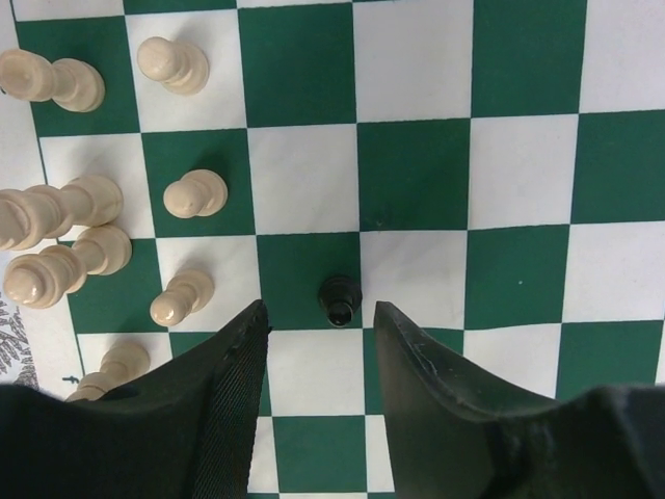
The surface at (x=152, y=311) lies at roughly 14.1 centimeters from the camera.
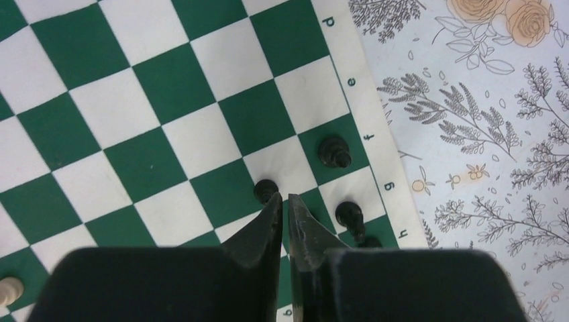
The surface at (x=92, y=65) lies at roughly 16.4 centimeters from the camera.
